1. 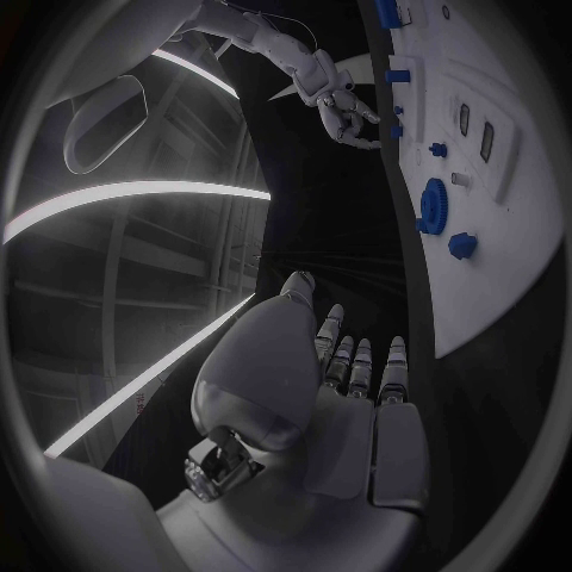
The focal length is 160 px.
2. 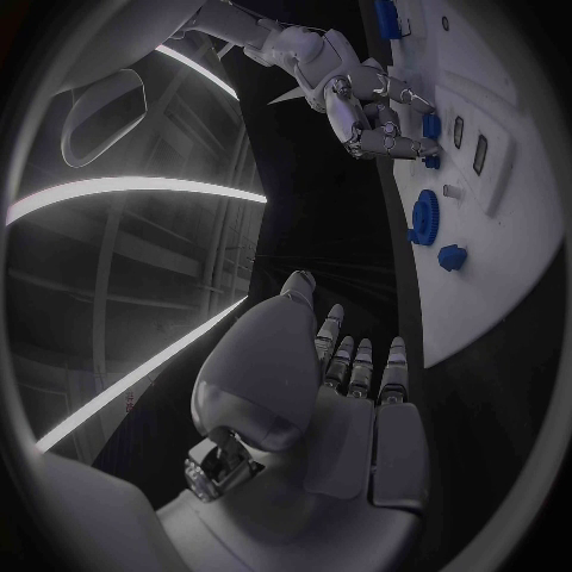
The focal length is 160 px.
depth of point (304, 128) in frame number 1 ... 1.15 m
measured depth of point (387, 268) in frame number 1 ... 0.89 m
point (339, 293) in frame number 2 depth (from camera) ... 0.94 m
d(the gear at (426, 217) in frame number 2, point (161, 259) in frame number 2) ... 2.33 m
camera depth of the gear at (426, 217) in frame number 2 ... 0.15 m
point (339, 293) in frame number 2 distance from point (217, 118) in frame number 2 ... 3.49 m
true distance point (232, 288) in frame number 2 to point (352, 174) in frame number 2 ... 2.11 m
